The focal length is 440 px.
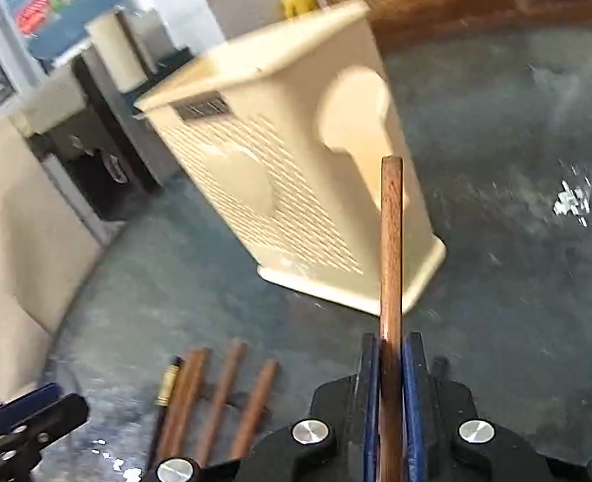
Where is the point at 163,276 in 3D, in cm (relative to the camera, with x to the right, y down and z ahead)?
(-13.0, 3.4, 41.8)

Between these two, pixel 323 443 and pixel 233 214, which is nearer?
pixel 323 443

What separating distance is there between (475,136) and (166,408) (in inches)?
12.55

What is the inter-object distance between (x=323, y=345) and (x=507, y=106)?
0.893ft

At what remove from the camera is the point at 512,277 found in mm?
221

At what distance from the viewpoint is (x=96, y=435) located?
0.294 metres

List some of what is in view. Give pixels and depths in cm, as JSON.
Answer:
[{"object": "wooden chopstick", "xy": [392, 255], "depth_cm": 11.7}, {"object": "cream holder", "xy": [288, 170], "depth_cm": 19.3}]

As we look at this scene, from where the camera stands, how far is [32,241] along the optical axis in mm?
1012

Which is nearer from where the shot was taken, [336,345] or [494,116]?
[336,345]

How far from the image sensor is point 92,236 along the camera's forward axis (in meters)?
1.158

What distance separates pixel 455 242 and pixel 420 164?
0.351 feet

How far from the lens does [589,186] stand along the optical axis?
23.7 cm

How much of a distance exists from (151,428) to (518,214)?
0.283 meters

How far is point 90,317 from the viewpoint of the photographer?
43.5 centimetres

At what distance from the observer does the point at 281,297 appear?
1.008 ft

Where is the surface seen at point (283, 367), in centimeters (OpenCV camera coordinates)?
(-0.9, 7.5, 25.7)

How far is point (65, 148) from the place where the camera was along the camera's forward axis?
98.3cm
